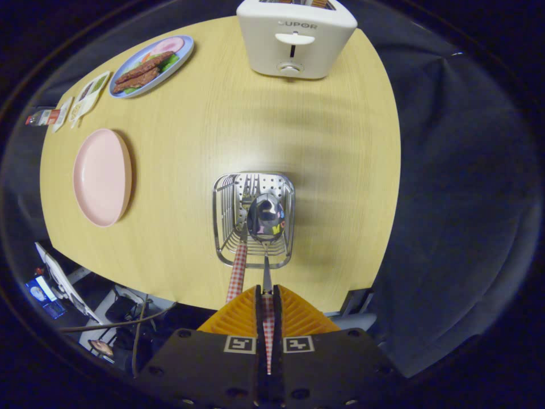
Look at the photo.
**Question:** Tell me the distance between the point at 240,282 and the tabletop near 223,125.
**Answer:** 241 mm

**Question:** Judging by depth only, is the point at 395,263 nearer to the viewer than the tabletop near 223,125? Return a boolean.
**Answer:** false

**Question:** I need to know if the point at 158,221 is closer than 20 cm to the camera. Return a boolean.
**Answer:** false

